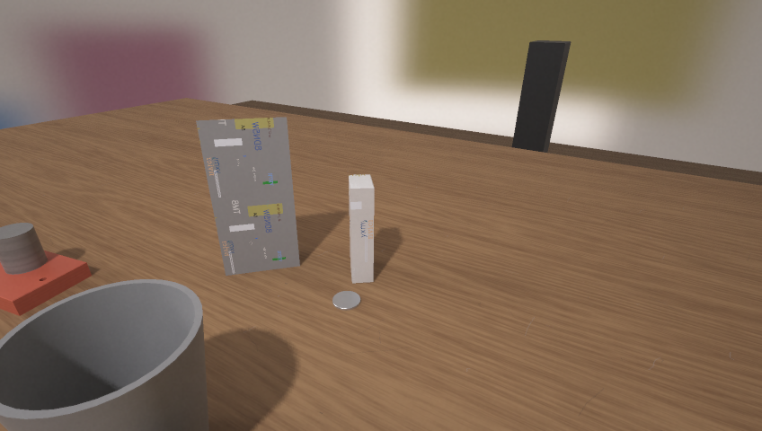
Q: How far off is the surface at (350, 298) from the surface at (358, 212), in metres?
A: 0.068
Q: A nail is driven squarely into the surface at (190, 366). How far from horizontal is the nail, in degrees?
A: 8
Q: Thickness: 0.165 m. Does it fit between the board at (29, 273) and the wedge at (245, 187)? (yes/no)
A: no
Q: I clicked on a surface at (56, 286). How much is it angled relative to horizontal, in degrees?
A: 90
